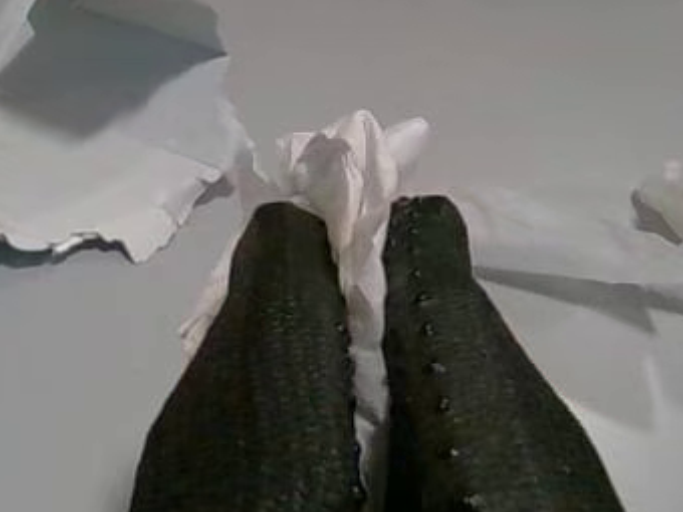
(1) Is point [221, 179] nearer to the point the photo was taken from than the crumpled white tissue seen at [342, 161]?
Solution: No.
(2) distance from camera to point [294, 181], in millimeters? Just the number.
Solution: 96
(3) what depth is point [83, 107] at
(Unit: millimeters) Just the number.
Solution: 302
(4) Which is closest to the camera between point [61, 438] and point [575, 97]?
Solution: point [61, 438]
(5) depth of point [679, 358]
(Unit: millimeters) Just the number.
Solution: 277
(6) Depth reading at point [344, 408], in millimeters? Just the number.
Solution: 65
(7) distance the crumpled white tissue seen at [342, 161] and point [83, 107]
(Unit: millimeters) Just the number.
Solution: 239
